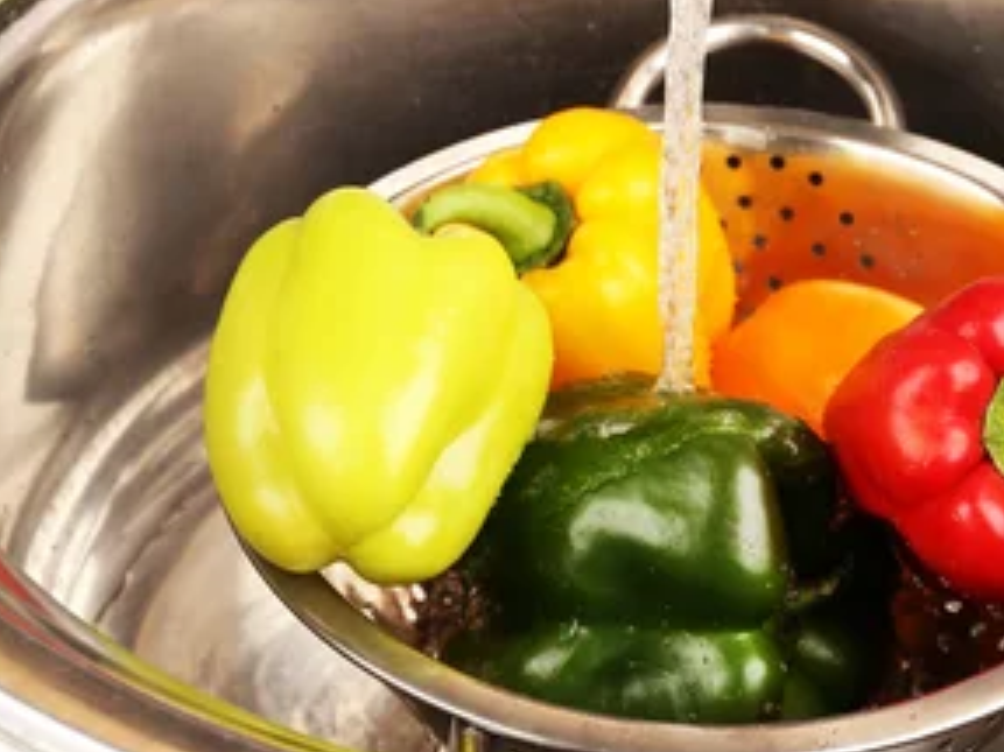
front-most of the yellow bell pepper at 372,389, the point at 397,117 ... The yellow bell pepper at 372,389
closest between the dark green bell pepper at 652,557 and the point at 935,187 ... The dark green bell pepper at 652,557
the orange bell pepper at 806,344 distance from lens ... 980 millimeters
